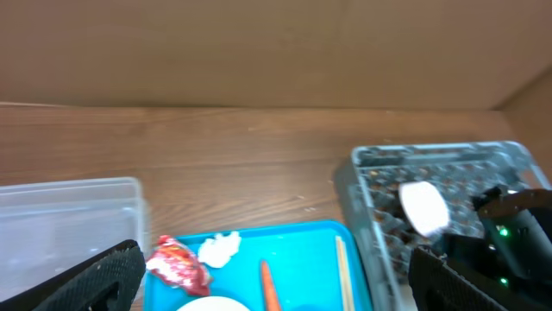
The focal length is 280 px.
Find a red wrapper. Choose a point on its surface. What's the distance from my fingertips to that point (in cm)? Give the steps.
Where the fingertips would meet: pixel (274, 255), depth ≈ 9.5 cm
Red wrapper: pixel (173, 263), depth ≈ 50.4 cm
Forward = object depth - fingertip depth = 50.4 - 9.5 = 40.9 cm
Right of the fingertips ≈ -18.5 cm
Down from the fingertips ≈ 16.0 cm
Straight-line distance = √(forward² + right² + down²) = √(40.9² + (-18.5)² + 16.0²) = 47.7 cm
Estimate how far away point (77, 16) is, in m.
0.470
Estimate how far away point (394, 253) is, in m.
0.611
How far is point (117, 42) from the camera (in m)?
0.522
